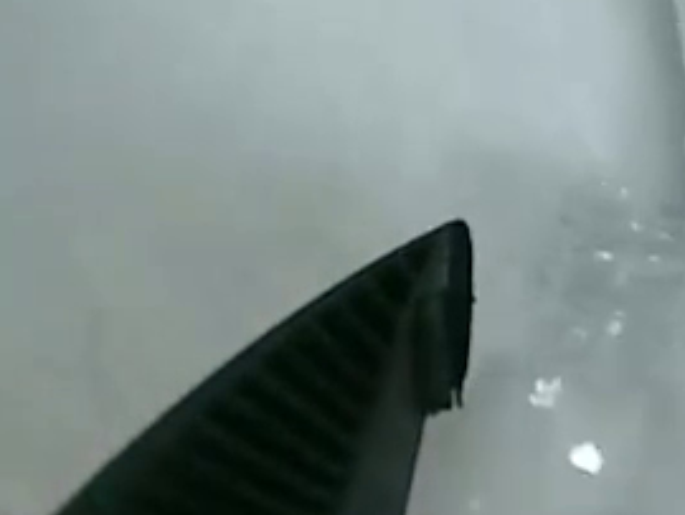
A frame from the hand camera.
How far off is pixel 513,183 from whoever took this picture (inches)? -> 6.9 inches, roughly.
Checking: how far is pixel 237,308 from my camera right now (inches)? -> The camera is 7.6 inches from pixel 237,308.
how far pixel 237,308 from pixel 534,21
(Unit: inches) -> It comes to 2.6 inches.
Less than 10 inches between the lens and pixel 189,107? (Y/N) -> Y
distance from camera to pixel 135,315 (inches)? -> Pixel 135,315 sits about 7.8 inches away.
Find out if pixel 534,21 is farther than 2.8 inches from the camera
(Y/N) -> Y
